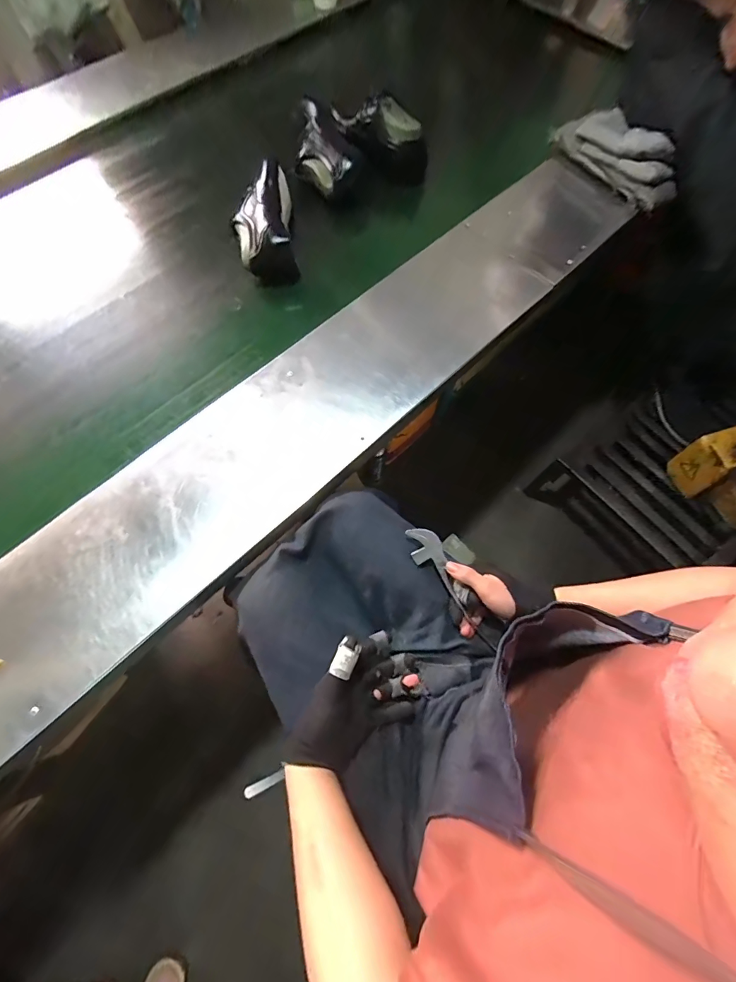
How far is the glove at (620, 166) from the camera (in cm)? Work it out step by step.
Opposite edges: (569, 121), (673, 198)
True size: about 26.7 cm
Size in the image = sqrt((673 - 569)^2 + (198 - 121)^2) = 129 px
Focal length: about 410 px
Distance = focal length * true size / size in the image = 410 * 26.7 / 129 = 84.9 cm
